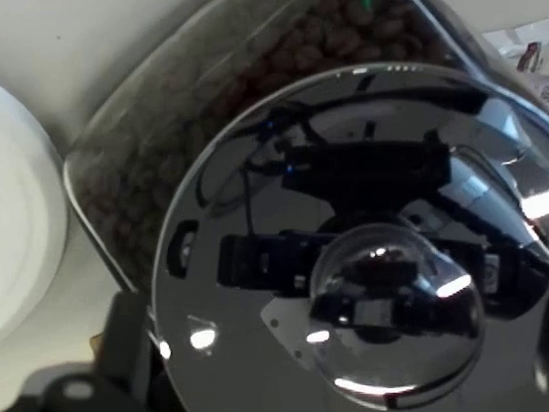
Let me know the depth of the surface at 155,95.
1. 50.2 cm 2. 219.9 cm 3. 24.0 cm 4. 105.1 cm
3. 24.0 cm
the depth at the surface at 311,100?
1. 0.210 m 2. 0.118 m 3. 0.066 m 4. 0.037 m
1. 0.210 m
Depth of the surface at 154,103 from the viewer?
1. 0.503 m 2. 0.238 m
2. 0.238 m
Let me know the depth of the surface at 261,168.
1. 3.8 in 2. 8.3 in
2. 8.3 in
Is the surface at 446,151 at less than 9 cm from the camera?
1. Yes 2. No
2. No
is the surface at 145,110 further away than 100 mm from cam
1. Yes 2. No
1. Yes
